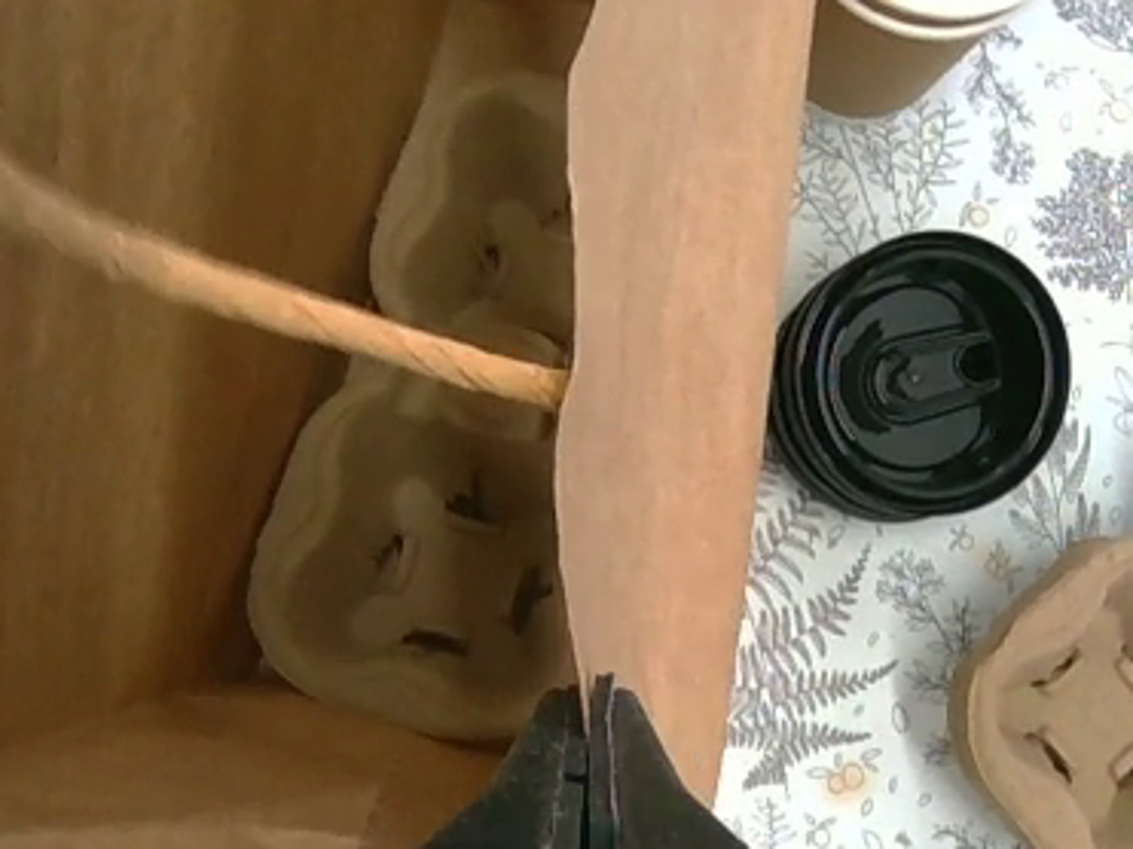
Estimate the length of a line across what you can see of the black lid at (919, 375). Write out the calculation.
Physical size ≈ 9.0 cm
Opposite edges: (919, 233), (919, 517)
Size in pixels = 517 − 233 = 284 px
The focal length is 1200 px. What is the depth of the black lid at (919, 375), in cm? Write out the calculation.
Distance = focal length × physical size ÷ size in pixels = 1200 × 9.0 ÷ 284 = 38.0 cm
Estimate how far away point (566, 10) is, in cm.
37.0
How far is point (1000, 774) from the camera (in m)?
0.37
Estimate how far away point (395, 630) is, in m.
0.35
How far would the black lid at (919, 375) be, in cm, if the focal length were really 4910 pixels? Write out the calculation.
Distance = focal length × physical size ÷ size in pixels = 4910 × 9.0 ÷ 284 = 155.6 cm
